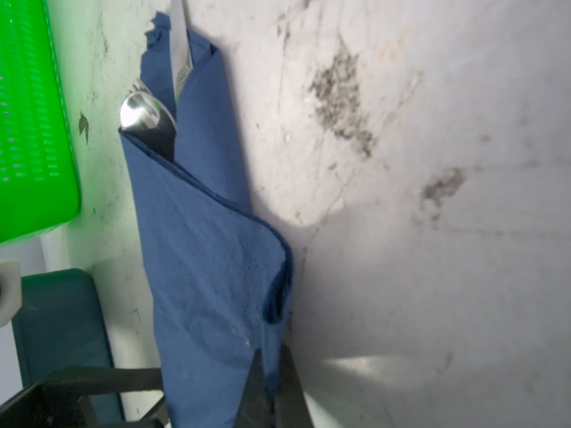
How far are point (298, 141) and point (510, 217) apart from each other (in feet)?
0.175

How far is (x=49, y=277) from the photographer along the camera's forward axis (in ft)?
0.802

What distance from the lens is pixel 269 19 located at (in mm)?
82

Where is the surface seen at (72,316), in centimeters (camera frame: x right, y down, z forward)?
(-20.7, 9.3, 23.9)

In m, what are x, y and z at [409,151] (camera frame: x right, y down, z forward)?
(0.029, -0.014, 0.063)

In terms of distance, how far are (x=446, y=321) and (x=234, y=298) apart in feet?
0.223

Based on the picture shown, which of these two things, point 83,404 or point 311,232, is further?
point 83,404

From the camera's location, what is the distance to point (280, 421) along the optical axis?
0.204 ft

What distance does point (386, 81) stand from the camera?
64 mm

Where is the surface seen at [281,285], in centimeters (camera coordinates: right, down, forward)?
(-0.2, 2.3, 8.8)

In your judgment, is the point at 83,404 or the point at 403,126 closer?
the point at 403,126

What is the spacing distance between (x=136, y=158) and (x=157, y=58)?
46 mm

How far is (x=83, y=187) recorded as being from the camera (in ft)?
0.819

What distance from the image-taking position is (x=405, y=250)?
6.6 cm

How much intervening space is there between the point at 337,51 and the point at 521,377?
0.081 meters

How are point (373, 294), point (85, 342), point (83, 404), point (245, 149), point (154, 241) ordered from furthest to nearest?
1. point (85, 342)
2. point (83, 404)
3. point (154, 241)
4. point (245, 149)
5. point (373, 294)

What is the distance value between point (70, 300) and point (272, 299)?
264mm

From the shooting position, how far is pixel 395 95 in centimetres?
6.3

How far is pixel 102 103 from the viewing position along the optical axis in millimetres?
187

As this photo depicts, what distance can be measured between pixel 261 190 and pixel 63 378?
0.531 feet

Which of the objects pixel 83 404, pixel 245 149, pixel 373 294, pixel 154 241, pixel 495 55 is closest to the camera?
pixel 495 55

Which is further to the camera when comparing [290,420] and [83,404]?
[83,404]

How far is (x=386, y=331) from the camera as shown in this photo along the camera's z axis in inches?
2.84
